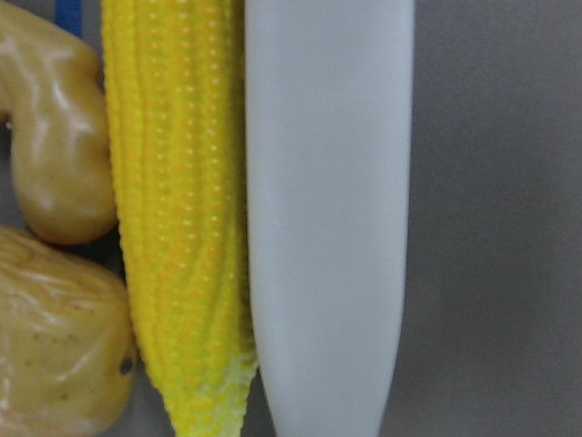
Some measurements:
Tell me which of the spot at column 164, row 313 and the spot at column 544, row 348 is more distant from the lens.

spot at column 544, row 348

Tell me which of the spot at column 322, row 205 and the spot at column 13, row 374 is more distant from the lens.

spot at column 13, row 374

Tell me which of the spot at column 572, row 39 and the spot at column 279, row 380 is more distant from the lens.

spot at column 572, row 39

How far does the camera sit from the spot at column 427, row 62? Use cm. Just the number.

18

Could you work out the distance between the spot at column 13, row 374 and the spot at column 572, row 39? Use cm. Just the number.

20

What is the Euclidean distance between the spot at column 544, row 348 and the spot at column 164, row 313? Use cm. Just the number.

13

